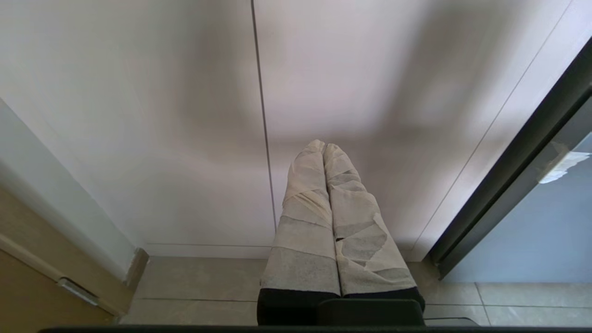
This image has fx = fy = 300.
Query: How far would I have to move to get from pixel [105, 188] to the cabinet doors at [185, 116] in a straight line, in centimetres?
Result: 35 centimetres.
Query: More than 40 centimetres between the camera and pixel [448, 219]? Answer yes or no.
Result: Yes.
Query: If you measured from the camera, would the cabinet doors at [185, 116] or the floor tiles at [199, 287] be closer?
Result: The cabinet doors.
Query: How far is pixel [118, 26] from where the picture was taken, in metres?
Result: 0.44 metres.
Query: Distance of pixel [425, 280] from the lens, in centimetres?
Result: 107 centimetres.
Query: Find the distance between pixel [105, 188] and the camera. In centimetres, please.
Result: 74 centimetres.
